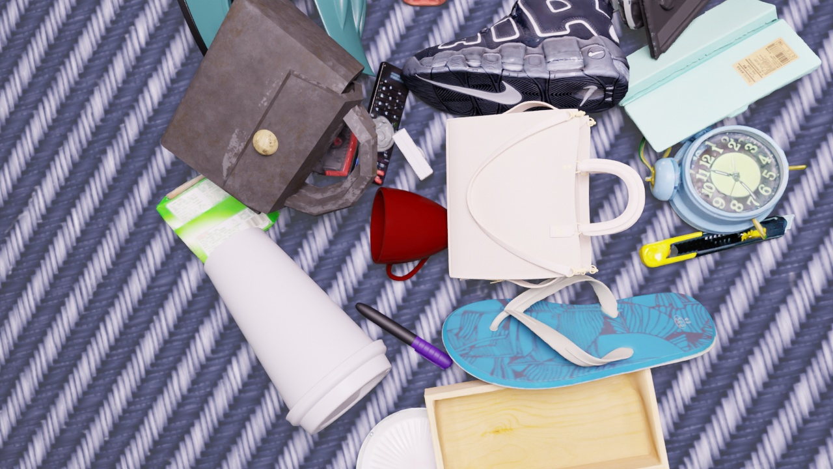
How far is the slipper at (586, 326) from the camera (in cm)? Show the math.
Opposite edges: (444, 346), (715, 336)
Real span across the view ≈ 29.2 cm
Apparent span = √((715 − 444)² + (346 − 336)²) = 271 px
Focal length ≈ 600 px
Depth = focal length × real span / apparent span = 600 × 29.2 / 271 = 64.6 cm
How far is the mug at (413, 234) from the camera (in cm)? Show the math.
Opposite edges: (401, 189), (401, 281)
Real span across the view ≈ 10.5 cm
Apparent span = 281 − 189 = 92 px
Depth = focal length × real span / apparent span = 600 × 10.5 / 92 = 68.5 cm
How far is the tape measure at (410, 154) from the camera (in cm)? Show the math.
Opposite edges: (397, 130), (428, 176)
Real span across the view ≈ 6.4 cm
Apparent span = √((428 − 397)² + (176 − 130)²) = 55 px
Depth = focal length × real span / apparent span = 600 × 6.4 / 55 = 69.8 cm
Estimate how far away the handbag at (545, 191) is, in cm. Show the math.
Opposite edges: (446, 191), (644, 191)
Real span across the view ≈ 20.8 cm
Apparent span = 644 − 446 = 198 px
Depth = focal length × real span / apparent span = 600 × 20.8 / 198 = 63.0 cm
